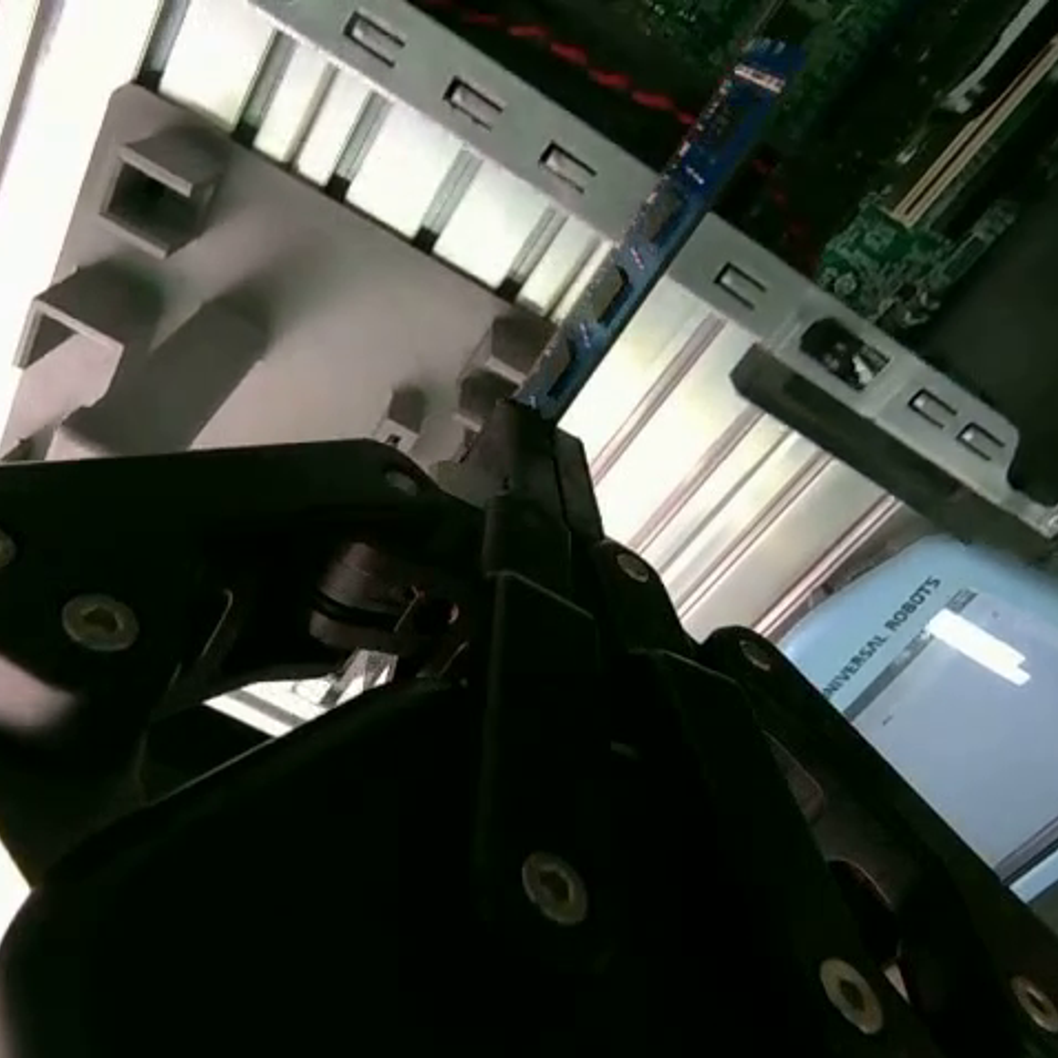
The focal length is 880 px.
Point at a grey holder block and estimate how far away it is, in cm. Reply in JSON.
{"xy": [167, 175], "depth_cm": 30.1}
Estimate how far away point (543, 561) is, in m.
0.115
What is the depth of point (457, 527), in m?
0.120
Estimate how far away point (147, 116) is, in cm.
32.8
